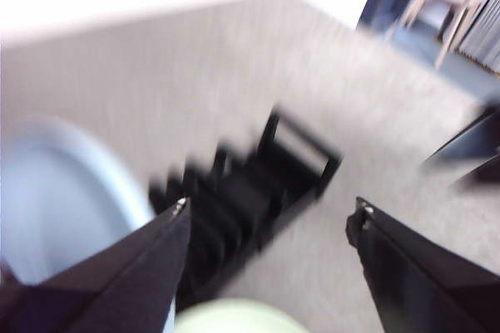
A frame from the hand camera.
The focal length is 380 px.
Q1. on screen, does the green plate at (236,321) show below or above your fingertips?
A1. Below.

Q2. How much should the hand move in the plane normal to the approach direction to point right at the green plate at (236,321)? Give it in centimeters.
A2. Left: 3.6cm; down: 22.4cm.

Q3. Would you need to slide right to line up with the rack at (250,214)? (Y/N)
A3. N.

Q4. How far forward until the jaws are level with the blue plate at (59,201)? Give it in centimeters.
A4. 16.1cm.

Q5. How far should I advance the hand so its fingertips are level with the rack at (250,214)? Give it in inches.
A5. 9.5in.

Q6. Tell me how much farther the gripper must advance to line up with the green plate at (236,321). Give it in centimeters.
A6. 17.3cm.

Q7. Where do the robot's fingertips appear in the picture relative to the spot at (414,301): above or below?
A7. Above.

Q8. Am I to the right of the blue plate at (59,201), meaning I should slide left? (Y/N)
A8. Y.

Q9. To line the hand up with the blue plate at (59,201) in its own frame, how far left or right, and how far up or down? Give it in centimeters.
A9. Left: 17.2cm; down: 8.5cm.

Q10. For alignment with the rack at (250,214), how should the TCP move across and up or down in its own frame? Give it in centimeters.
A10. Left: 2.5cm; down: 15.0cm.

